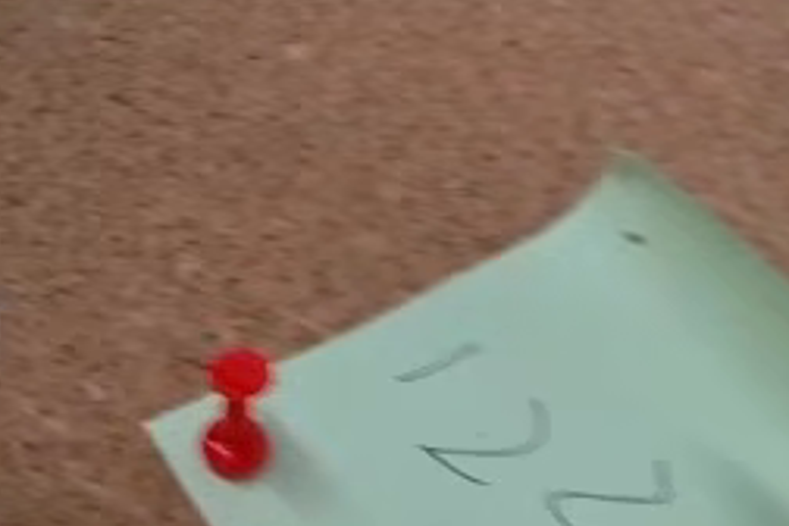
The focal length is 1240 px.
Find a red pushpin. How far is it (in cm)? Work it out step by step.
Pixel: (242, 374)
Edges: (237, 352), (237, 480)
Apparent size = 480 - 352 = 128 px
Real size ≈ 1.4 cm
Distance = focal length * real size / apparent size = 1240 * 1.4 / 128 = 13.6 cm
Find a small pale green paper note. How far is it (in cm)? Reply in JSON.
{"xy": [562, 468], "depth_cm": 13.6}
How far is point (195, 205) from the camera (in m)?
0.158
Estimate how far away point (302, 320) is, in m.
0.147
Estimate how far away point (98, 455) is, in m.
0.132
